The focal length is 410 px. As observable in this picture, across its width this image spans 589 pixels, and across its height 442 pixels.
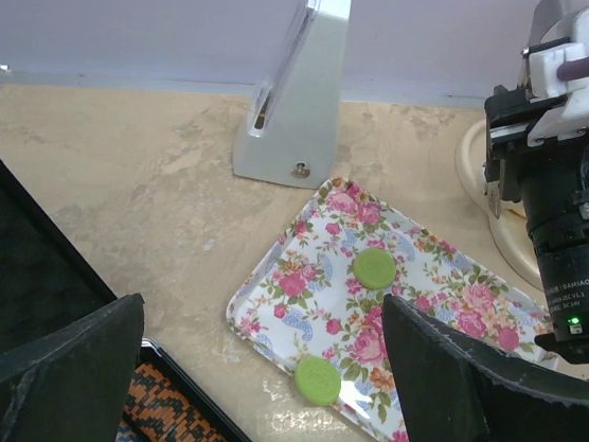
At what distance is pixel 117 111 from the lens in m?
0.482

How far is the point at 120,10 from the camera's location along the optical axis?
46.1cm

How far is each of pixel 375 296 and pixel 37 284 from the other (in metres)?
0.299

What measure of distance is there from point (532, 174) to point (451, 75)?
37.4cm

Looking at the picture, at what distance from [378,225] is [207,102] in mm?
256

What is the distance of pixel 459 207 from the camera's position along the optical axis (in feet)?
1.626

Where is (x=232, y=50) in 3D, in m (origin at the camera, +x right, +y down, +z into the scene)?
(-0.078, -0.212, 0.519)

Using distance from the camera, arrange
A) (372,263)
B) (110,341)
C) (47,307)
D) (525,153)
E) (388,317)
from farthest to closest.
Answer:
(372,263) > (47,307) > (525,153) > (388,317) > (110,341)

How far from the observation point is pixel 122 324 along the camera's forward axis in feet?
0.405

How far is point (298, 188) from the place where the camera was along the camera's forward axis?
1.548ft

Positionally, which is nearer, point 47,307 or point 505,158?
point 505,158

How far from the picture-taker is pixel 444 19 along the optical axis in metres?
0.503

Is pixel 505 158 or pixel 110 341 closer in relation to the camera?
pixel 110 341

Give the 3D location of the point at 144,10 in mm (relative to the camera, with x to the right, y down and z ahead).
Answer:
(-168, -236, 463)

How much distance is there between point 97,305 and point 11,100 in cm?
31.3

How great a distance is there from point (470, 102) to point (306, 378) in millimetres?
458

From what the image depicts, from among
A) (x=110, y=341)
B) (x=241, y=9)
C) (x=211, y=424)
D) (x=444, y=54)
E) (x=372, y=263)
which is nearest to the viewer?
(x=110, y=341)

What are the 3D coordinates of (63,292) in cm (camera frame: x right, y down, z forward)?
(-16.1, 4.9, 27.9)

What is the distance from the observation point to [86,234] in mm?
407

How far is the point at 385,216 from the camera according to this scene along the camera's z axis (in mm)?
467

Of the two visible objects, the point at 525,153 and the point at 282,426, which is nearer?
the point at 525,153

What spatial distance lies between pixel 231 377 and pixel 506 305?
29.8 cm

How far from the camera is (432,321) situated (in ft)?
0.371
